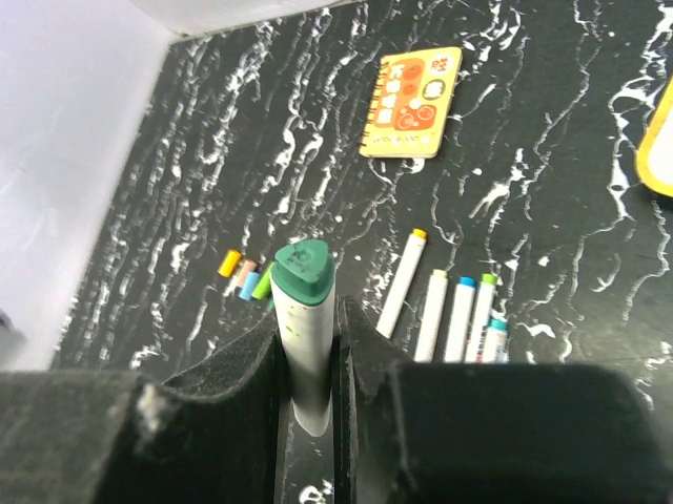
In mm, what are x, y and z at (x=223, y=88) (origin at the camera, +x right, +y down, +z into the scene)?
(-163, -240, 589)

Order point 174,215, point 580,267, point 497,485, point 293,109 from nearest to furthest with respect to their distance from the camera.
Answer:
point 497,485, point 580,267, point 293,109, point 174,215

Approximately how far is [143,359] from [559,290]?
490 millimetres

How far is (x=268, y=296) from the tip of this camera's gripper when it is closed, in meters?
0.290

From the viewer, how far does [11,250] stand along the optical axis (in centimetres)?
64.0

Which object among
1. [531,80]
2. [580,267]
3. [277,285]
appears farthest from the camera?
[531,80]

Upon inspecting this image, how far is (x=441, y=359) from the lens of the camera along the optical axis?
0.309m

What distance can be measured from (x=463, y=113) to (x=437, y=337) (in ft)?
0.626

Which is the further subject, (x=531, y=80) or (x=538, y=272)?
(x=531, y=80)

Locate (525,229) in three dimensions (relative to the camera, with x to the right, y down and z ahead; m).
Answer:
(0.136, -0.019, 0.299)

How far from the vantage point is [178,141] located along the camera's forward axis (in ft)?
2.056

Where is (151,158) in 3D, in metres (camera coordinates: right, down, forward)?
(-0.299, -0.158, 0.664)

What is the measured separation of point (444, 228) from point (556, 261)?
88mm

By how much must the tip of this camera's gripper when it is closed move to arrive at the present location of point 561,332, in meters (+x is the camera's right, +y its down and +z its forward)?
(0.155, 0.033, 0.119)

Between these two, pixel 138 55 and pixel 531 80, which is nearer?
pixel 531 80

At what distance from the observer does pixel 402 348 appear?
0.331 metres

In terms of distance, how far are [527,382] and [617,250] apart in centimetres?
28.2

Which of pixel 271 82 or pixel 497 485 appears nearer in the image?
pixel 497 485

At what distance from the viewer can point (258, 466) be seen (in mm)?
66

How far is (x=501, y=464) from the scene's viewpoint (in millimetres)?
29

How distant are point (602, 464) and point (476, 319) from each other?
0.279m

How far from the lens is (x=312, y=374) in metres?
0.113

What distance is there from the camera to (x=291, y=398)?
123mm

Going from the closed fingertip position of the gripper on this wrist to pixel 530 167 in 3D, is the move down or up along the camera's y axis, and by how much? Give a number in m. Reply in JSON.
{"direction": "up", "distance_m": 0.083}

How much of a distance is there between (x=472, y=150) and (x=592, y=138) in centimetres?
8.5

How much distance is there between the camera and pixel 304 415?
13.0 centimetres

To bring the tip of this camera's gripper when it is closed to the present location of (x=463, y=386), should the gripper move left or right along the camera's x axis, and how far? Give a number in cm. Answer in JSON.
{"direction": "right", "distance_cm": 1.8}
